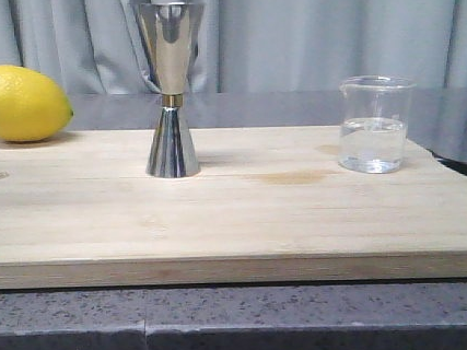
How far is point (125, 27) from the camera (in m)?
0.764
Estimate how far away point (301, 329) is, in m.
0.244
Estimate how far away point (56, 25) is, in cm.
77.7
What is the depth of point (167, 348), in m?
0.246
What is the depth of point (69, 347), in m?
0.246
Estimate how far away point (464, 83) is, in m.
0.819
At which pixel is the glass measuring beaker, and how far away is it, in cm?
(371, 142), 37.3 cm
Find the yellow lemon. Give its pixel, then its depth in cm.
(14, 103), 43.7 cm
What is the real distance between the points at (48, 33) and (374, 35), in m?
0.494
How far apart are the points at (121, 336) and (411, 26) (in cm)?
75.9
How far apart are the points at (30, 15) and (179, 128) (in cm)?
54.6
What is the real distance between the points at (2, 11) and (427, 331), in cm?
73.8
